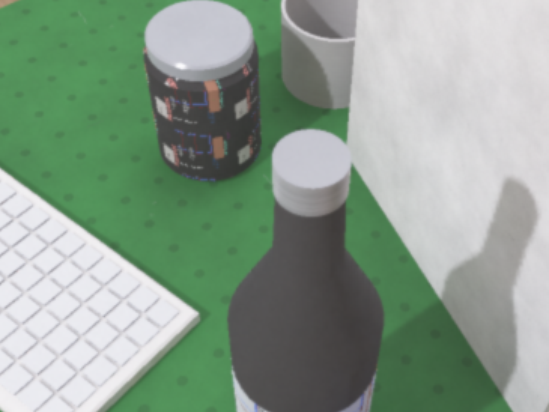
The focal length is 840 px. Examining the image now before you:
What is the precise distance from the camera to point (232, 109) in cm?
64.4

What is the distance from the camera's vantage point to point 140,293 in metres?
0.620

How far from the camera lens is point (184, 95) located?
0.626 meters

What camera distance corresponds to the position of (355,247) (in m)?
0.663

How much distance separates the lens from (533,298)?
1.621ft

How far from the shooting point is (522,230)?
0.480 m

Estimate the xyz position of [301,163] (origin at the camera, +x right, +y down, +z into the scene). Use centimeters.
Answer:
(1.0, -1.6, 31.9)

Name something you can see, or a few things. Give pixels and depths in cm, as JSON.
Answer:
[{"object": "jar", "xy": [203, 89], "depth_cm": 62.1}]

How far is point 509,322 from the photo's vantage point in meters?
0.535

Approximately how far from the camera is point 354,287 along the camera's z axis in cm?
37.6

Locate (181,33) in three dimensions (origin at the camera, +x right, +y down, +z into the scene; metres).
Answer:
(-0.067, -0.126, 0.630)
